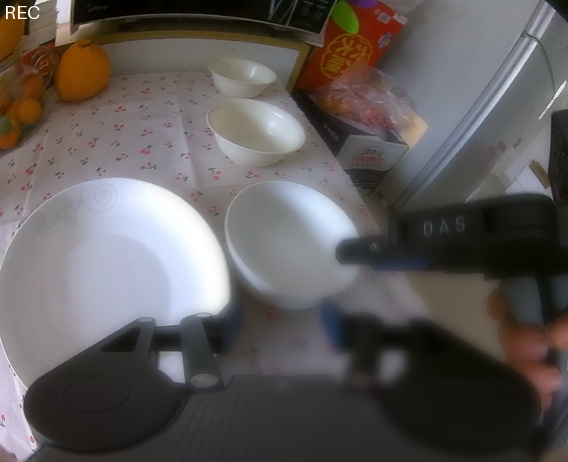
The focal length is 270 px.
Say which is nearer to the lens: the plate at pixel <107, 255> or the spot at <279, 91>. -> The plate at pixel <107, 255> sits closer.
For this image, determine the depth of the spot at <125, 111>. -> Maybe 292 mm.
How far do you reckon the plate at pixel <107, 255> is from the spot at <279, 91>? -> It comes to 412 mm.
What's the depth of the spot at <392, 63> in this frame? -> 670 mm or so.
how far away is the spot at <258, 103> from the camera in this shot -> That's 317 mm.
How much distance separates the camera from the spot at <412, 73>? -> It's about 626 mm away.
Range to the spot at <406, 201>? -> 788 mm.
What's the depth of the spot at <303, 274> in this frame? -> Close to 208 mm.
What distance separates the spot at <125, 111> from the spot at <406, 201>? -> I'd say 801 mm.
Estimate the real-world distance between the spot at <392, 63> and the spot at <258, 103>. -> 667 mm
